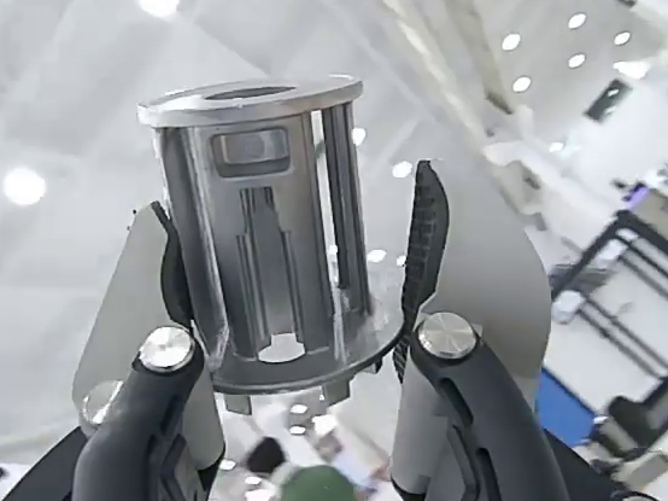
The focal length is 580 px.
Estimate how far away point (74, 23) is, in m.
3.154
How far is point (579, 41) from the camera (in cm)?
586.5
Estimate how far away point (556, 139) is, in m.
5.927
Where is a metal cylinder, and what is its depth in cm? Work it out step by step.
Pixel: (287, 315)
Edge pixels: (182, 258), (363, 229)
Size in pixels = √((363 − 182)² + (258 − 229)²) = 183 px
Physical size ≈ 3.5 cm
Distance from the camera = focal length × physical size ÷ size in pixels = 580 × 3.5 ÷ 183 = 11.1 cm
